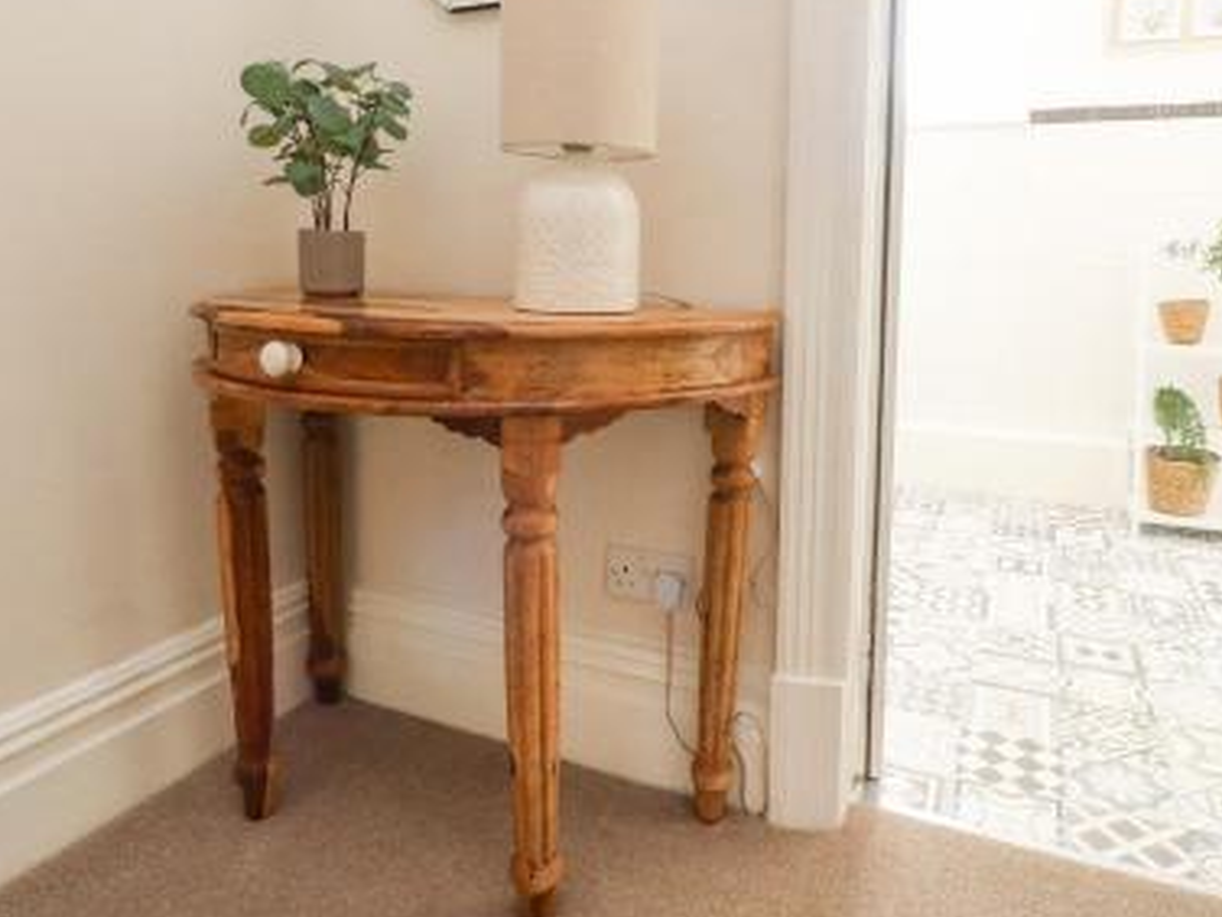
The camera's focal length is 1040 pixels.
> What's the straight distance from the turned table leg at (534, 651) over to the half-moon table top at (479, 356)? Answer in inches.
Around 14.9 in.
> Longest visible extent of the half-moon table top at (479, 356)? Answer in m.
Around 0.691 m, longest side.
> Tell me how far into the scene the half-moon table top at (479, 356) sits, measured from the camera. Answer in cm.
Its depth is about 124.9 cm.
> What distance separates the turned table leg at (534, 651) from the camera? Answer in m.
1.305 m or so.
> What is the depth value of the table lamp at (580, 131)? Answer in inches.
Approximately 52.8 in.
